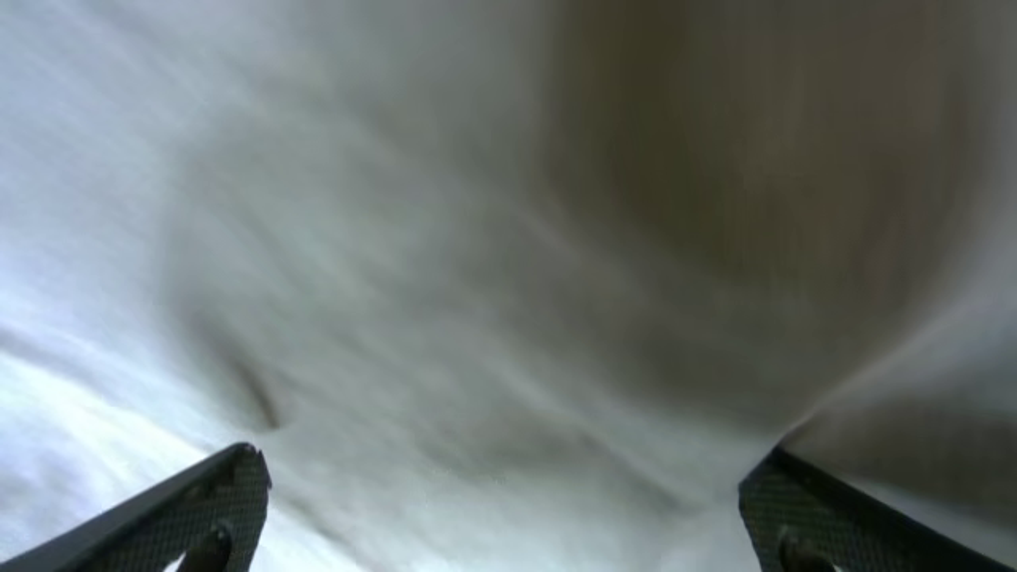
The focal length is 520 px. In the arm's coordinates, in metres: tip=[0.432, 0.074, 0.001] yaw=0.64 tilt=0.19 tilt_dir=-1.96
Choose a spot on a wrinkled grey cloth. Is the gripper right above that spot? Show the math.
Wrinkled grey cloth: pixel (502, 251)
Where the gripper would land: (510, 433)
Gap right in the picture ≈ -0.002 m
Gap up in the picture ≈ 0.040 m
Picture right, in the arm's axes = (cos(yaw), sin(yaw)) = (cos(0.64), sin(0.64)) = (0.802, 0.597)
Picture up, in the arm's axes = (-sin(yaw), cos(yaw)) = (-0.597, 0.802)
Move = gap right · picture right + gap up · picture up = -0.002 · (0.802, 0.597) + 0.040 · (-0.597, 0.802) = (-0.025, 0.031) m
Goal = tip + move = (0.432, 0.074) + (-0.025, 0.031) = (0.407, 0.105) m
Distance to move = √((-0.025)² + 0.031²) = 0.040 m
Lined up (within 0.02 m)? 0.040 ≥ 0.02, so no
